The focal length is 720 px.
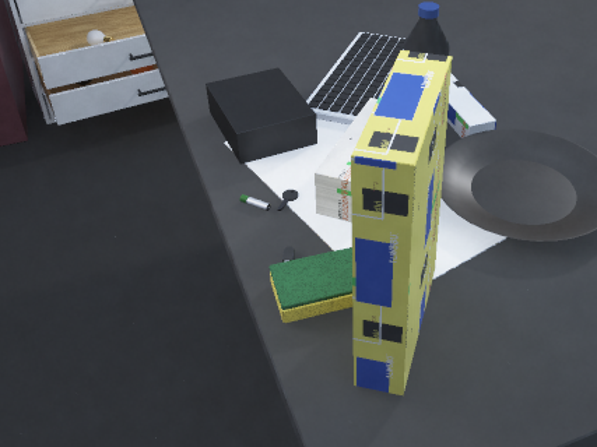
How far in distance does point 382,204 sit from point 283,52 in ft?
2.674

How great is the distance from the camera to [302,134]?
42.75 inches

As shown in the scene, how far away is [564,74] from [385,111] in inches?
29.64

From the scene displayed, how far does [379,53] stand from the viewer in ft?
4.244

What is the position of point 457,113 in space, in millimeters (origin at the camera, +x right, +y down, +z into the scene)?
(247, -170, 1094)

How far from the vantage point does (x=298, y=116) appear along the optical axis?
1067mm

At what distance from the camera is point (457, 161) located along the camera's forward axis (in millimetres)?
1030

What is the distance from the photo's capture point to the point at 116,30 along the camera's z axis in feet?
8.334

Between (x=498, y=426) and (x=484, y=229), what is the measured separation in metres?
0.267

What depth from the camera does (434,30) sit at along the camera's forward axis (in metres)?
1.009

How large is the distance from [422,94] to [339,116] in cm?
50.3

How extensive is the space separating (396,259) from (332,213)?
340 millimetres

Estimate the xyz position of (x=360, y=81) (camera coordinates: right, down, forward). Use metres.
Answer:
(0.104, -0.243, 1.219)

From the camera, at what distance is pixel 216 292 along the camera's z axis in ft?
6.311

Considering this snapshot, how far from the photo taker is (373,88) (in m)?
1.194

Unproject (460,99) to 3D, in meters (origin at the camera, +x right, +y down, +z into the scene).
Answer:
(0.257, -0.197, 1.120)

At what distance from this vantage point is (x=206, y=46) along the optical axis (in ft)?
4.516

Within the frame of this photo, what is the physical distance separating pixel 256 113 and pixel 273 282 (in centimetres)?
32.0
